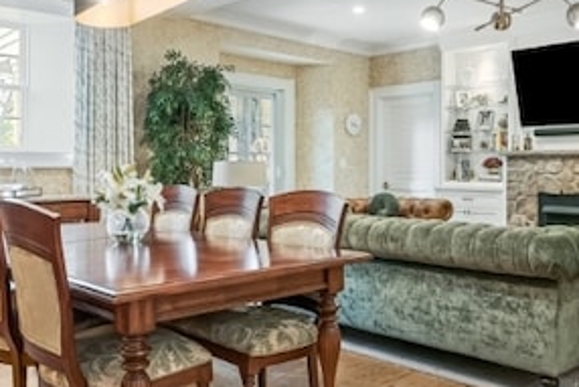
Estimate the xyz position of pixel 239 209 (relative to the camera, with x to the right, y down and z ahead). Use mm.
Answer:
(-270, 87, 3552)

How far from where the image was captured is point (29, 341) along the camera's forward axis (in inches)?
91.1

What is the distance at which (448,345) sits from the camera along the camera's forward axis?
343cm

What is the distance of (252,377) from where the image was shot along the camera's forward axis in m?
2.51

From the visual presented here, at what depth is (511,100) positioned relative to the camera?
6798 millimetres

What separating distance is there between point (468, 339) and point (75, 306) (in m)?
1.94

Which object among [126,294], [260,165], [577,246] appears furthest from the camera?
[260,165]

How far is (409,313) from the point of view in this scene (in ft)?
11.8

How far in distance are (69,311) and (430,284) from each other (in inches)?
79.7

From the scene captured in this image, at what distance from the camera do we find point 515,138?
267 inches

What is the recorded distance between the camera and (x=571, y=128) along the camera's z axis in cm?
635

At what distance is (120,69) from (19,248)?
3.63 metres

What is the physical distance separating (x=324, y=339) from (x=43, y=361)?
3.52 ft

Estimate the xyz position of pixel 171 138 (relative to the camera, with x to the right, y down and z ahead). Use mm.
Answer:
(-1009, -475, 5518)

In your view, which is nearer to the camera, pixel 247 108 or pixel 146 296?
pixel 146 296

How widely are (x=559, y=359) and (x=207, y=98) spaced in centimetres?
364

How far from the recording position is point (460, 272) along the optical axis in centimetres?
331

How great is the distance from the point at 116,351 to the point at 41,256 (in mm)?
452

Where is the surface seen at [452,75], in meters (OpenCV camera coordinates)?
(1.94, -1.40, 7.45)

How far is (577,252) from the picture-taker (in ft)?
9.38

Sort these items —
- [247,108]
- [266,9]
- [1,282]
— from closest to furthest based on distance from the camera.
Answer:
1. [1,282]
2. [266,9]
3. [247,108]

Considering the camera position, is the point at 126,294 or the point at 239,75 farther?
the point at 239,75

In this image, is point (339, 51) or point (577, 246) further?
point (339, 51)
